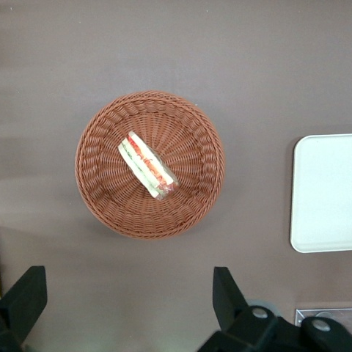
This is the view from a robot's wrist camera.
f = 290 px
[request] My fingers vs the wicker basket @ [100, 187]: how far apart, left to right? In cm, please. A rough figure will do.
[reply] left 10
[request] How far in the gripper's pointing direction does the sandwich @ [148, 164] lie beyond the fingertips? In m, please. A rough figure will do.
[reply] 0.36
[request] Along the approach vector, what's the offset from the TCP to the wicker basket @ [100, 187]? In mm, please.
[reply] 436
